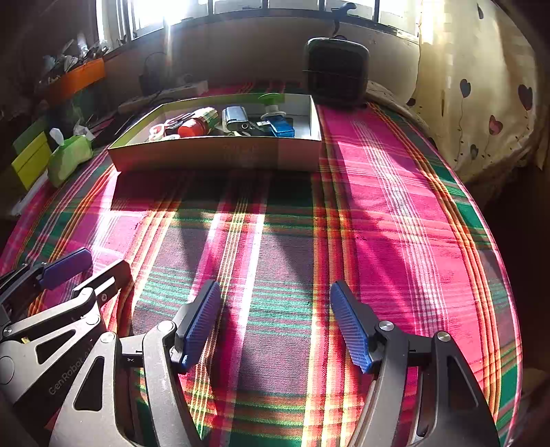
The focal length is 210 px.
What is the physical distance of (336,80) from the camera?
285 millimetres

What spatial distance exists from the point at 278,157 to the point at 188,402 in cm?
19.6

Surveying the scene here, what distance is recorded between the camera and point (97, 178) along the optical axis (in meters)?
0.21

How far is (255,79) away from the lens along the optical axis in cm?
44.8

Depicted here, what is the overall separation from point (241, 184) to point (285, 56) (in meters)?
0.45

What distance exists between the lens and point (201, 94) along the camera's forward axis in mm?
402

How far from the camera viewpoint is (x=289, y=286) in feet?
0.41

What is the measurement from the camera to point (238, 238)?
147mm

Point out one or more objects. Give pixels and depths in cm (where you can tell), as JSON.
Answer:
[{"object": "green tissue pack", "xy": [67, 158]}, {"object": "open cardboard box", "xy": [213, 156], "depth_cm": 18.7}, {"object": "red bottle", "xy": [193, 129], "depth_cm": 20.7}, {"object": "blue case", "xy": [282, 126], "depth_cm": 22.2}]

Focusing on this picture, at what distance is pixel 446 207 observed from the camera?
0.17 meters

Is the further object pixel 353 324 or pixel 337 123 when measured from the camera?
pixel 337 123

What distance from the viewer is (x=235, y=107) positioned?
0.23 meters

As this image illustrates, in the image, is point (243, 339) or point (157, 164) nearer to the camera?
point (243, 339)

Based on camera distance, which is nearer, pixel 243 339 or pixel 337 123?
pixel 243 339

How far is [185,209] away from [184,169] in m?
0.06

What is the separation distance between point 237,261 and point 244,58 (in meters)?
0.53

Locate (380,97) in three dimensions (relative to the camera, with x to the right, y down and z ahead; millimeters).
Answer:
(237, -296, 359)

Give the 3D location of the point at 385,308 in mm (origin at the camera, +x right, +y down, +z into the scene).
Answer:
(70, 49, 112)
